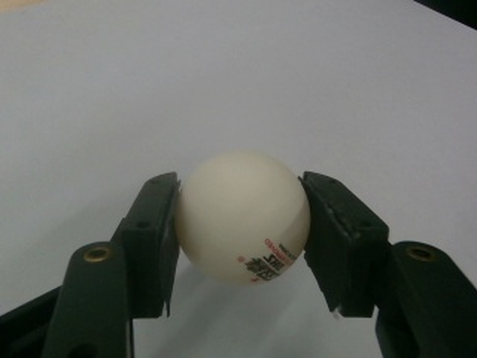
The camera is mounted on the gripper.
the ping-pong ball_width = 3 centimeters
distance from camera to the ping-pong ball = 7 centimeters
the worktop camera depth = 17 centimeters
